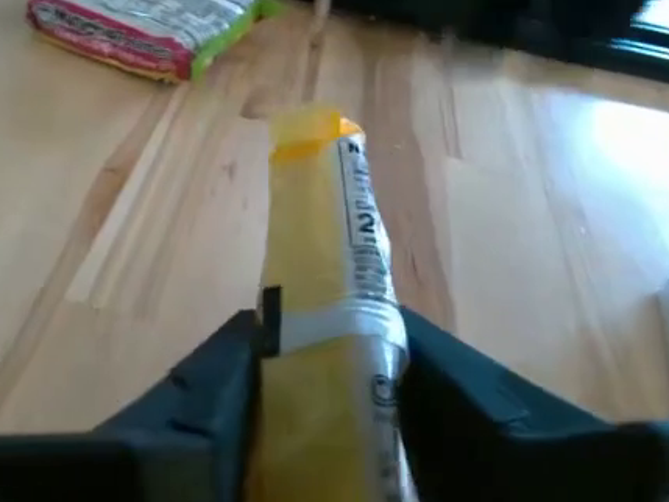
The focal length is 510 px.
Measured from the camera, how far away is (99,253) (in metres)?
0.224

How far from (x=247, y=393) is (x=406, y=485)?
28mm

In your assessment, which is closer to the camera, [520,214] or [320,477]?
[320,477]

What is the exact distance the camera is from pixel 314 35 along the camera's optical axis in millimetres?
398

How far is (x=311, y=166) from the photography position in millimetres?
111

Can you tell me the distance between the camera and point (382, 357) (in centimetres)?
8.4

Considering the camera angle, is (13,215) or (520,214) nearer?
(13,215)

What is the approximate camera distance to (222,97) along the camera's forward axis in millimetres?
320

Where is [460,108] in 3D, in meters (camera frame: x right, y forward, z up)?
(0.089, 0.373, 0.102)

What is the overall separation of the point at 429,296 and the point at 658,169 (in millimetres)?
230

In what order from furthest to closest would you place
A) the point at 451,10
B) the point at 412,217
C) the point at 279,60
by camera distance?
1. the point at 451,10
2. the point at 279,60
3. the point at 412,217

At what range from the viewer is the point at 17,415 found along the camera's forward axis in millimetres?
172

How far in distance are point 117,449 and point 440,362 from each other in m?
0.057

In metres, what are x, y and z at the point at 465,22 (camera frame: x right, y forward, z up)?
(0.109, 0.434, 0.192)

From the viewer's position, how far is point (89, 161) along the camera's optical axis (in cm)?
25.8

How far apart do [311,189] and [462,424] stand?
0.056 m

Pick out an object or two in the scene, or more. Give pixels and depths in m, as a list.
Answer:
- yellow packet (326, 243): 0.097 m

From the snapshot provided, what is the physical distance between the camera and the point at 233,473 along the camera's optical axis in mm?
72
